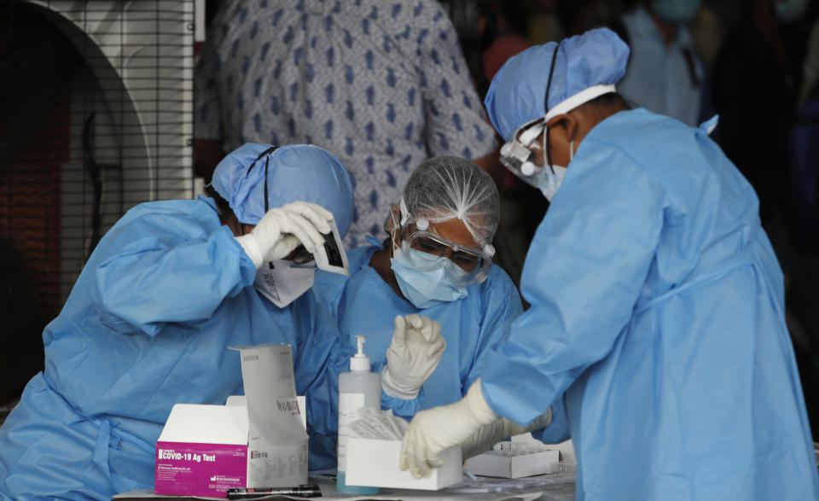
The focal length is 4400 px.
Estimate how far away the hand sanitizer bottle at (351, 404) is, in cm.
581.1
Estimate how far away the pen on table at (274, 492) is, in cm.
570.8
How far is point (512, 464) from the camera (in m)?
5.97
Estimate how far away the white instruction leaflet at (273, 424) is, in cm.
575.8
